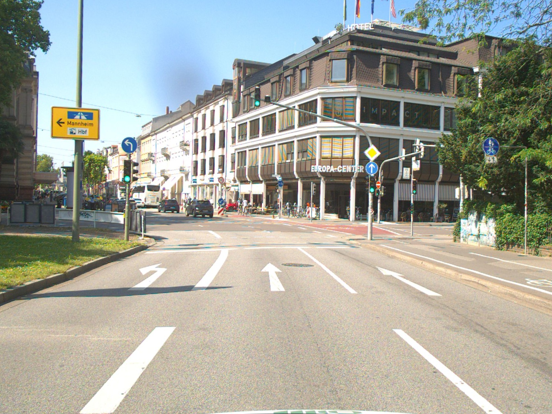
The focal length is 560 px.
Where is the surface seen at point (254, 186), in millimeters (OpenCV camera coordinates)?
(-2599, -2354, 66485)

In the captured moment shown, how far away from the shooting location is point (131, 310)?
26.5ft

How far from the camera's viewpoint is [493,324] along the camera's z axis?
25.3 feet

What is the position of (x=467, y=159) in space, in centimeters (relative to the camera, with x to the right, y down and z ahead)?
(751, -177, 2171)

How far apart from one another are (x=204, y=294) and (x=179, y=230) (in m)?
21.0

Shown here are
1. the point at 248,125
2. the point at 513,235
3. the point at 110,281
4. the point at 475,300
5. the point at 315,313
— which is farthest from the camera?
the point at 248,125

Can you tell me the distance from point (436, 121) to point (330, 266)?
4170cm

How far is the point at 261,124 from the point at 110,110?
44798mm

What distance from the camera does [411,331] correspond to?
281 inches

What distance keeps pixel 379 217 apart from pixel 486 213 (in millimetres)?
26154

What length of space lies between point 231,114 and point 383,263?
60.5 meters

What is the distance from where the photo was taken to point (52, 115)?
723 inches

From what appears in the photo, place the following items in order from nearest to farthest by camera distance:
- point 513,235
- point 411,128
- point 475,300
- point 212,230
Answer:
point 475,300
point 513,235
point 212,230
point 411,128

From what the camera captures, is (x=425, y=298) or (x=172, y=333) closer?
(x=172, y=333)

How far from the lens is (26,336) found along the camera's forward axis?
6.52 metres

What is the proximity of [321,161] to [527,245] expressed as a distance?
31.9 m

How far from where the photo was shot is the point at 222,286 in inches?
424

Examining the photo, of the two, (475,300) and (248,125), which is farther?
(248,125)

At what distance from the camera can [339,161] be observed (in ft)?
162

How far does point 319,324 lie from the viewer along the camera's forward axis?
7248 millimetres

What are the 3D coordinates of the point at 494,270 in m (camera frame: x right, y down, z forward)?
(5.35, 1.48, 13.53)

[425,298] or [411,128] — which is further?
[411,128]

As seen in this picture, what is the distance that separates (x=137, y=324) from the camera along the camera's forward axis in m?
7.20
